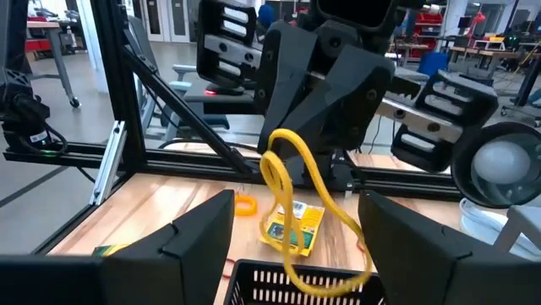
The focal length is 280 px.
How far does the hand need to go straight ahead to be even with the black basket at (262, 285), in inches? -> 5.0 in
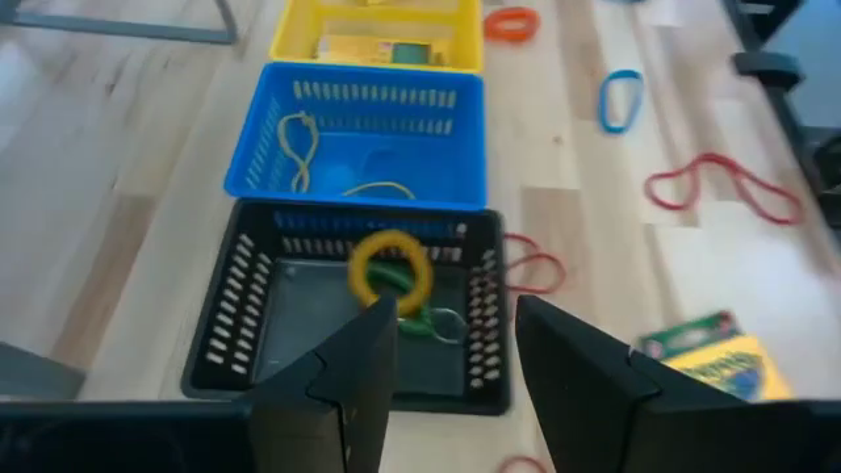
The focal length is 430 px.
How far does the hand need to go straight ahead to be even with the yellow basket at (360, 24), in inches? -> 13.0 in
